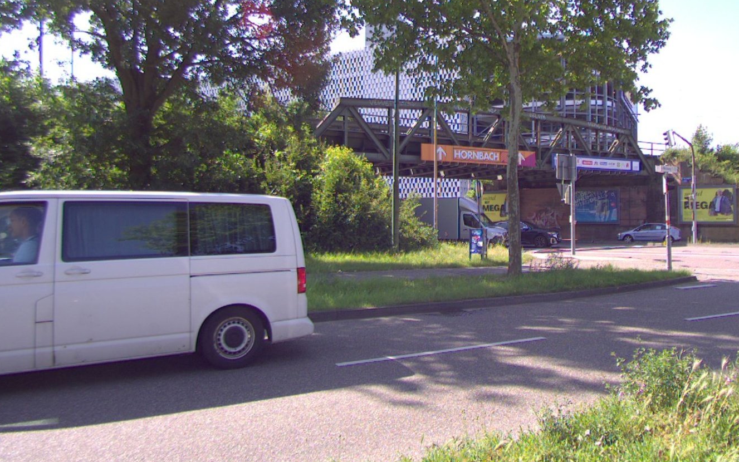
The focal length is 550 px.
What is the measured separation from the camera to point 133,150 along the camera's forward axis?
63.9 ft

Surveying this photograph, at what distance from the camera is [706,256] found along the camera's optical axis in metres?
22.2

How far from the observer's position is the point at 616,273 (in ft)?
43.4

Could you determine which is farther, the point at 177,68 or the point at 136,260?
the point at 177,68

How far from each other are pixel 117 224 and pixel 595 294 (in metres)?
9.24

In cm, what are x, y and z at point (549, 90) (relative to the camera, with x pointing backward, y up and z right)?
(-1728, 441, 588)

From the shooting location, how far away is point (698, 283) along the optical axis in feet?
42.6

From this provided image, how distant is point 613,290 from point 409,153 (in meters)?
22.8

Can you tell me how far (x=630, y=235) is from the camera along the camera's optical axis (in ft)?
123

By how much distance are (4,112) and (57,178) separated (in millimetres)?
3208

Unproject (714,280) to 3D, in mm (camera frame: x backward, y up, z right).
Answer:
(-13774, -1256, 9106)

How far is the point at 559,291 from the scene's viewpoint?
37.8 feet

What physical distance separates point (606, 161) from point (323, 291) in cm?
3864

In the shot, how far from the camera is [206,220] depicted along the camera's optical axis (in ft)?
20.1

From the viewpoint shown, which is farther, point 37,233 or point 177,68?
point 177,68

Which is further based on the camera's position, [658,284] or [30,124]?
[30,124]

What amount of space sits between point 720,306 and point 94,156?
17.7 m

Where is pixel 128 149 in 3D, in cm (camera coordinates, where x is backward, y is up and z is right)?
(-1947, 270, -815)

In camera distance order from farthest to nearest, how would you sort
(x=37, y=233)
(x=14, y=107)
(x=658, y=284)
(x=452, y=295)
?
(x=14, y=107) > (x=658, y=284) > (x=452, y=295) > (x=37, y=233)

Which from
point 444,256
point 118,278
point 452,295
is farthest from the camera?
point 444,256

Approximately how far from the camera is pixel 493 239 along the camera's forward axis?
2485 centimetres

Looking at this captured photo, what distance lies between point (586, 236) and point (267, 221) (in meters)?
34.4

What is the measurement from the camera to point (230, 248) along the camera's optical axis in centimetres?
620
